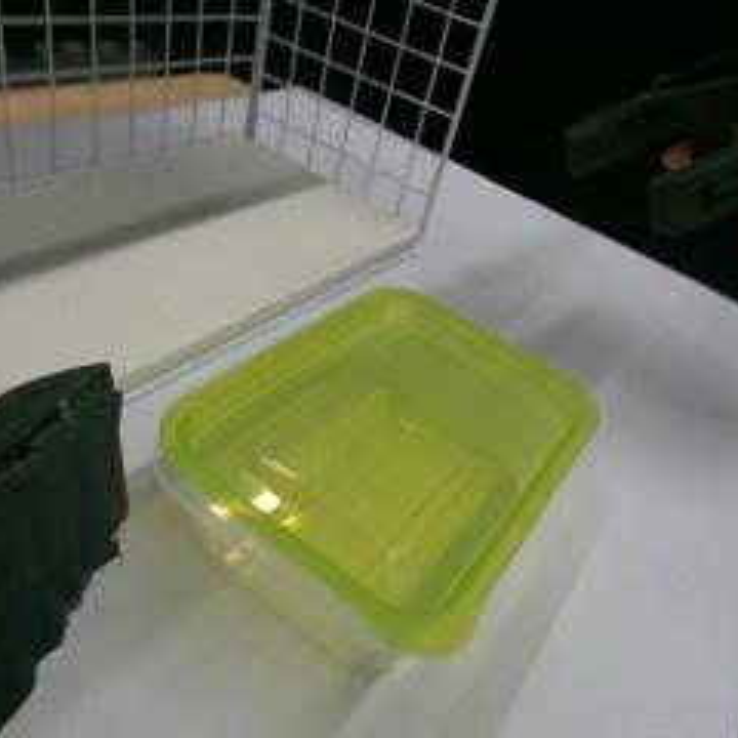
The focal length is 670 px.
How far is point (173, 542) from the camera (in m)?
0.228
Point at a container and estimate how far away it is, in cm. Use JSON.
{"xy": [367, 459], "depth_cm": 28.2}
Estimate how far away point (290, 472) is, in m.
0.264
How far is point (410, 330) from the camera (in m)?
0.299
